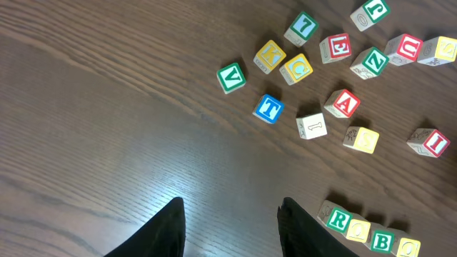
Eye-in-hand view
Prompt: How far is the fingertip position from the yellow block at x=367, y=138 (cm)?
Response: roughly 29.1 centimeters

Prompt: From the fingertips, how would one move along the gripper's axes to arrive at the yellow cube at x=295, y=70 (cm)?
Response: 8.7 centimeters to the right, 0.7 centimeters up, 24.0 centimeters forward

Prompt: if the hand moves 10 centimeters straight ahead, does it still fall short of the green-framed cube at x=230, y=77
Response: yes

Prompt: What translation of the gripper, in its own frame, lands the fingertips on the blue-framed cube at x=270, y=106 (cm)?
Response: 5.3 centimeters to the right, 3.7 centimeters down, 21.9 centimeters forward

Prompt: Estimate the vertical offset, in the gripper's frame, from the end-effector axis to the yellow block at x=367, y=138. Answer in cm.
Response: 7.9 centimeters down

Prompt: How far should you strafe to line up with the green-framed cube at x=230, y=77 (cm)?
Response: 0.1 centimeters to the right

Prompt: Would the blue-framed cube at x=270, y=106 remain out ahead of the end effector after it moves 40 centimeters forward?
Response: no

